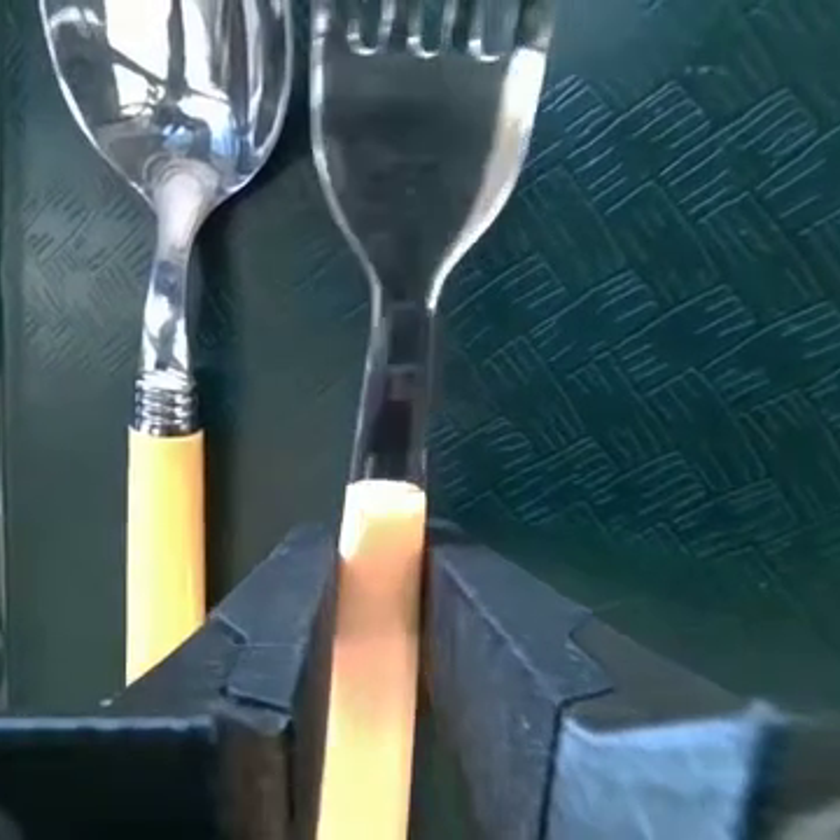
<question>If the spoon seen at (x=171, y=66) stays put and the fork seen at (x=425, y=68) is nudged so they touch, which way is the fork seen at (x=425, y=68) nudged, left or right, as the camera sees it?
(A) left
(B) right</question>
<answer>(A)</answer>
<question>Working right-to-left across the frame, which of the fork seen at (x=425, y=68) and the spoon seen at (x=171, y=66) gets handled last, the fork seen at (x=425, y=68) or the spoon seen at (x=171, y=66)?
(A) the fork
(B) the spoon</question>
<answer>(B)</answer>
